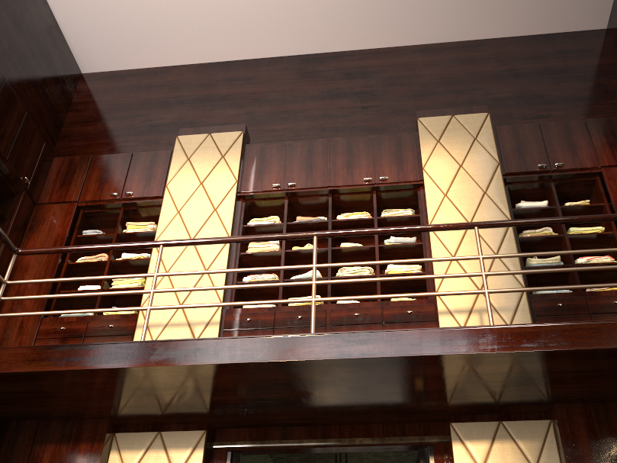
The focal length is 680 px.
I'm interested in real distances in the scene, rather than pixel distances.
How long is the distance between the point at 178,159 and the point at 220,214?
2.56ft

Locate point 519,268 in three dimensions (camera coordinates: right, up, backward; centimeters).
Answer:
(146, -26, -464)

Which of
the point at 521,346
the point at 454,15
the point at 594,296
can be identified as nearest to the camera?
the point at 521,346

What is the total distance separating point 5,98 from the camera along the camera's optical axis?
17.5 feet

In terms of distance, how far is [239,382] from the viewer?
3.81 meters

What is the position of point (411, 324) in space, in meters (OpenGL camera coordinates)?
(0.70, -0.63, -4.55)

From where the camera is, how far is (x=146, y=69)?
724 cm

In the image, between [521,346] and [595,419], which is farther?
[595,419]

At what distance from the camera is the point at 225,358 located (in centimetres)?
366

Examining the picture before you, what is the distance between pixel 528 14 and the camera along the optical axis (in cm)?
661

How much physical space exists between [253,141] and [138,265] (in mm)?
1687

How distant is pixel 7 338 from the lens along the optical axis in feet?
16.1

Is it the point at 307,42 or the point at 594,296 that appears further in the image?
the point at 307,42

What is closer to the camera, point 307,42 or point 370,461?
point 370,461

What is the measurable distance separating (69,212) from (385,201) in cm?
260

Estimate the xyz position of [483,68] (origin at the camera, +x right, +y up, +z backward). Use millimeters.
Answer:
(1707, 1588, -6563)

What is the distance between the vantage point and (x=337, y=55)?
698cm

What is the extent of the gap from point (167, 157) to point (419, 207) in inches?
87.2

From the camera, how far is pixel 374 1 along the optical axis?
655 centimetres

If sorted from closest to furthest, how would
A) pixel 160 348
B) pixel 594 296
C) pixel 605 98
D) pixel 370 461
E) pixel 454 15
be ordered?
pixel 160 348, pixel 594 296, pixel 370 461, pixel 605 98, pixel 454 15

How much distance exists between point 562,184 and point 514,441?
224 cm

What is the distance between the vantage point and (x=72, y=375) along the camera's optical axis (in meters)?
3.80

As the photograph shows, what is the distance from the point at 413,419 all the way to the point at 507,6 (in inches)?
170
